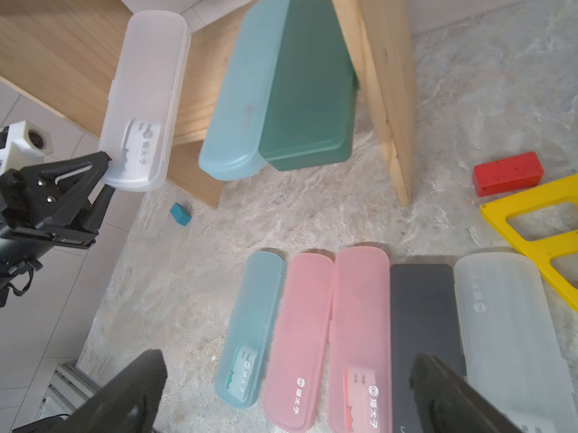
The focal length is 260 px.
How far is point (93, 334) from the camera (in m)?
0.647
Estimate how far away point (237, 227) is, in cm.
53.2
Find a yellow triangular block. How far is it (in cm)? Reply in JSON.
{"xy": [571, 189], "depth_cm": 28.2}
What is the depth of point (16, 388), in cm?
61.2
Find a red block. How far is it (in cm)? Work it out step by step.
Location: (506, 175)
Endpoints: (504, 159), (512, 190)
Apparent size = sqrt((512 - 504)**2 + (190 - 159)**2) = 32 px
Physical size ~ 3.6 cm
Distance from the camera = focal length * physical size / apparent size = 260 * 3.6 / 32 = 29.2 cm
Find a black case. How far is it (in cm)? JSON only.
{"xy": [426, 331], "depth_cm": 29.6}
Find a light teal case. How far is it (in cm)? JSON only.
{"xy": [239, 375], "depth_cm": 39.7}
